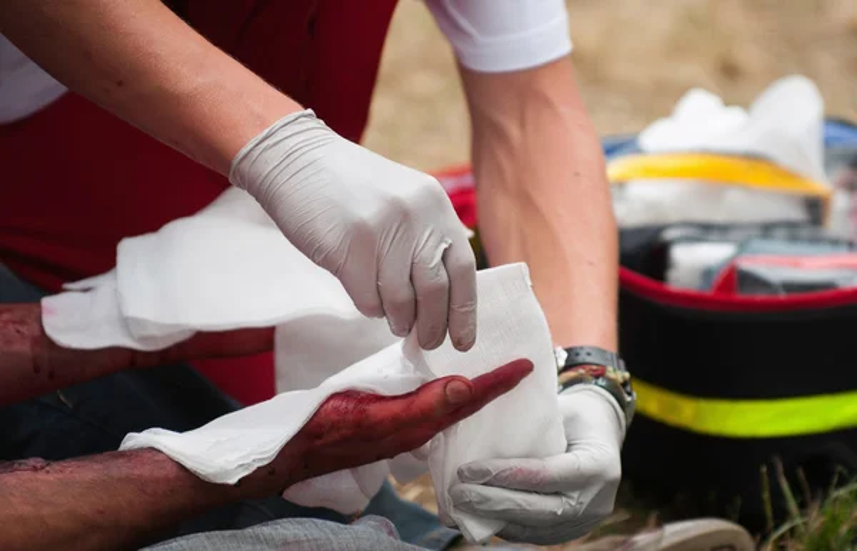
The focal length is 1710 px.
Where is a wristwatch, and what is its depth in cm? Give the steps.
Position in the image: (597, 374)
Edges: (554, 350), (636, 397)
Size in the image = √((636 - 554)² + (397 - 350)²) = 95 px
True size ≈ 6.5 cm
Depth = focal length × true size / size in the image = 1710 × 6.5 / 95 = 117.0 cm
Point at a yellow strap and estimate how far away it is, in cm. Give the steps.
Position in the image: (713, 170)
Edges: (610, 162), (830, 190)
Size in the image = √((830 - 610)² + (190 - 162)²) = 222 px
True size ≈ 20.9 cm
Depth = focal length × true size / size in the image = 1710 × 20.9 / 222 = 161.0 cm
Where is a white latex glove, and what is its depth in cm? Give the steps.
Position in the image: (367, 227)
Edges: (262, 133), (473, 321)
Size in the image = √((473 - 262)² + (321 - 133)²) = 283 px
True size ≈ 16.7 cm
Depth = focal length × true size / size in the image = 1710 × 16.7 / 283 = 100.9 cm
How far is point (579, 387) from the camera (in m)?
1.164
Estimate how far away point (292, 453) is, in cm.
105.9
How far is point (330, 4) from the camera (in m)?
1.256
